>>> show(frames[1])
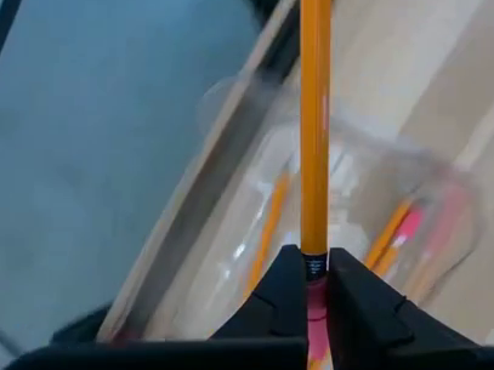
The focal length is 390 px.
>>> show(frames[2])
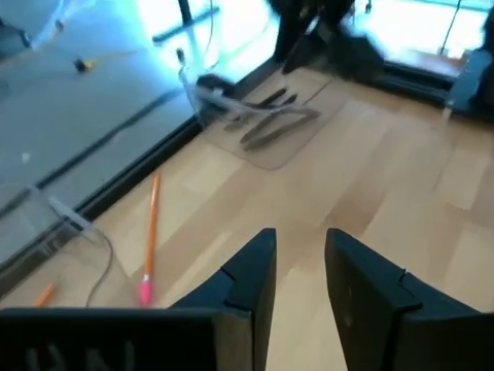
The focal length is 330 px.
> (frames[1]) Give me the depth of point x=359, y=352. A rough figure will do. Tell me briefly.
3 inches from the camera.
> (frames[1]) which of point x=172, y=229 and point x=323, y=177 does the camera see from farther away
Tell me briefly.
I think point x=172, y=229.
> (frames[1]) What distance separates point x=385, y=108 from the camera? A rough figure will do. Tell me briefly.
About 12 inches from the camera.
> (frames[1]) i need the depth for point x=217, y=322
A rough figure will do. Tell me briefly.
Looks like 14 inches.
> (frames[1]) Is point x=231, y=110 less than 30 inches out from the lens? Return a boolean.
True
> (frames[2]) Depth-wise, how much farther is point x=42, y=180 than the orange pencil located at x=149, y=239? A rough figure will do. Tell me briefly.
Point x=42, y=180 is 55 inches farther back.
